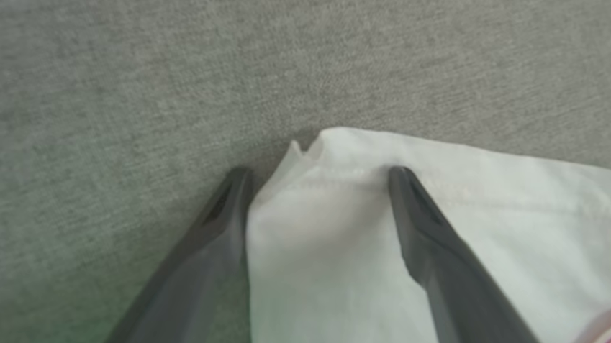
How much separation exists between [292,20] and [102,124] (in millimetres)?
56

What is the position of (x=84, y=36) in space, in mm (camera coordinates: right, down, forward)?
(-55, -34, 84)

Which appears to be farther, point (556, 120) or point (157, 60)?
point (556, 120)

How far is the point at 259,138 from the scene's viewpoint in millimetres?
93

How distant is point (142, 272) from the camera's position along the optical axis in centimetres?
9.4

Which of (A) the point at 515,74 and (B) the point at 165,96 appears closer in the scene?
(B) the point at 165,96

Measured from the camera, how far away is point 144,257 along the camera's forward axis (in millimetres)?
94

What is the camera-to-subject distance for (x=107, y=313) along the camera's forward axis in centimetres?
9.3

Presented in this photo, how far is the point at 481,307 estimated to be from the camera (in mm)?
63

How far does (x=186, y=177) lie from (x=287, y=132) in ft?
0.10

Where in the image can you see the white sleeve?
(494, 231)

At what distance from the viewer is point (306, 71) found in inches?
3.69

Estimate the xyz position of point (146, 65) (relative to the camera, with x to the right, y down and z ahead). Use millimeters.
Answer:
(-41, -28, 89)

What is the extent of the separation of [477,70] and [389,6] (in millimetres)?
34

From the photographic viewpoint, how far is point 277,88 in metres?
0.09

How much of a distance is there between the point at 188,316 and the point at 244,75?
0.190ft

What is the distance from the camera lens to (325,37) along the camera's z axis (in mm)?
94
